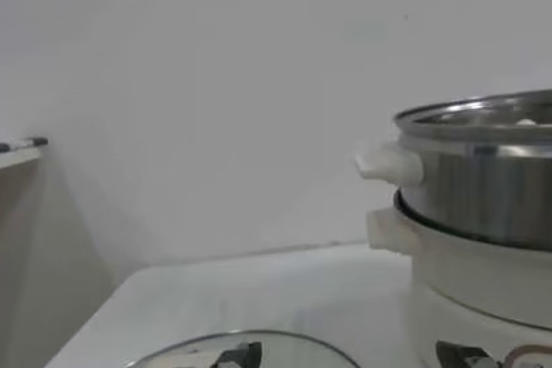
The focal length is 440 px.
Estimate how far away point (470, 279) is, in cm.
30.3
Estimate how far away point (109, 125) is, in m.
0.632
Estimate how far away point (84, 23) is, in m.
0.584
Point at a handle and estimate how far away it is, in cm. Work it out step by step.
Pixel: (385, 163)
Edge pixels: (355, 164), (421, 164)
Span in pixels = 421 − 355 = 66 px
Actual span ≈ 5.1 cm
Distance = focal length × actual span ÷ span in pixels = 440 × 5.1 ÷ 66 = 34.0 cm
